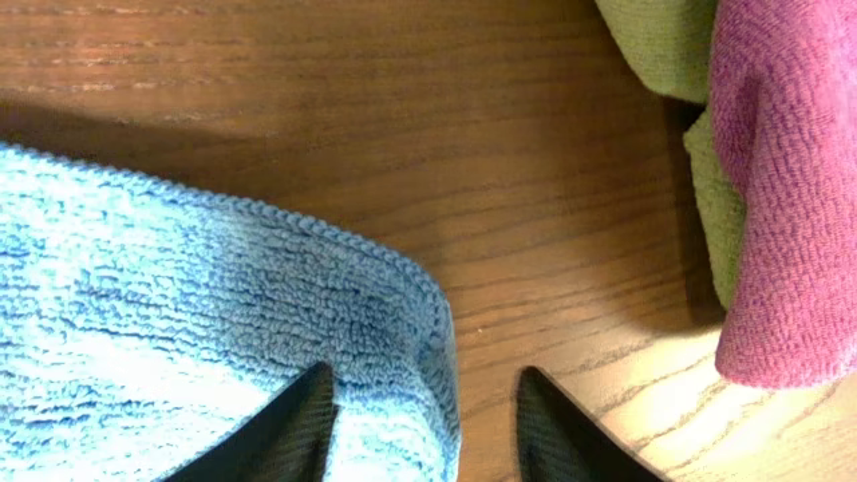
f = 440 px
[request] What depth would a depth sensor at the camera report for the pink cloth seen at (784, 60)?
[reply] 0.109 m
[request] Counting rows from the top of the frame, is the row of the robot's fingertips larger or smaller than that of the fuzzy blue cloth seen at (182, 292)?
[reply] larger
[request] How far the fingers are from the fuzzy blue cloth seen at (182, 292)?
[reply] 0.063 m
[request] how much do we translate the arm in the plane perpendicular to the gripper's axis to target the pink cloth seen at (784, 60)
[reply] right 0.091 m; up 0.067 m
